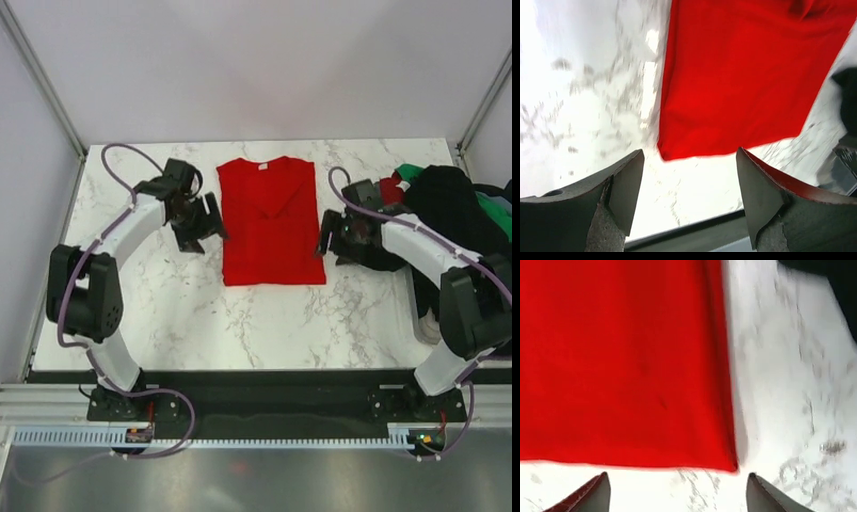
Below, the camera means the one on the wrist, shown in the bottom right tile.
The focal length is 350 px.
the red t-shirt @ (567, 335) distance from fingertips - 4.9in
